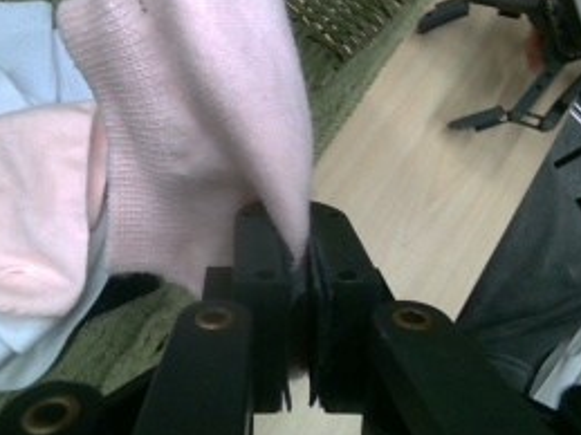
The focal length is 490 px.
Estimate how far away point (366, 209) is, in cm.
36.0
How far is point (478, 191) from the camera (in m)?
0.393
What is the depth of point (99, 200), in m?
0.255
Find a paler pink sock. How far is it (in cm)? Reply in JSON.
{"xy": [176, 32], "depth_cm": 9.0}
